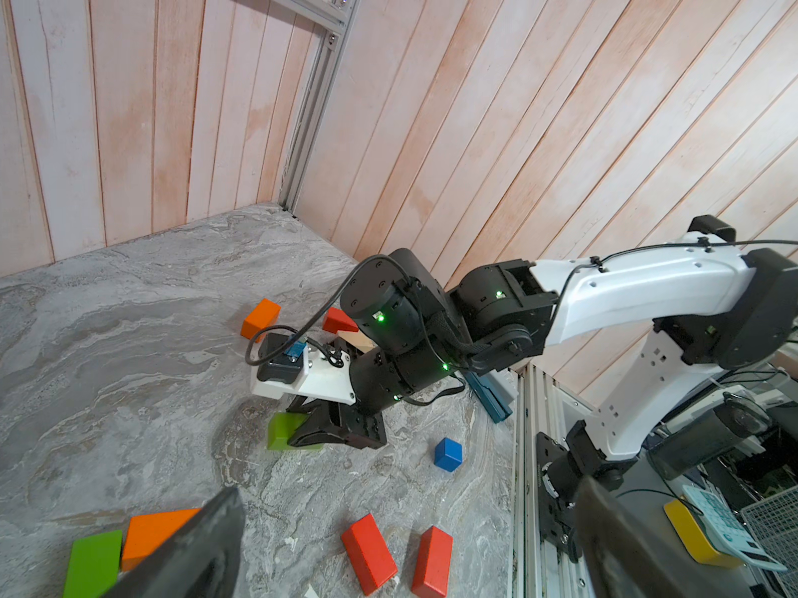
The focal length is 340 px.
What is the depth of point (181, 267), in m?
0.522
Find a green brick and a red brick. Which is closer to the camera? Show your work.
Green brick: at (96, 551), depth ≈ 25.3 cm
Red brick: at (365, 546), depth ≈ 34.8 cm
Compare the depths: 25.3 < 34.8
Closer: green brick
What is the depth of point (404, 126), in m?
0.713
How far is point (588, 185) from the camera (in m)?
0.664
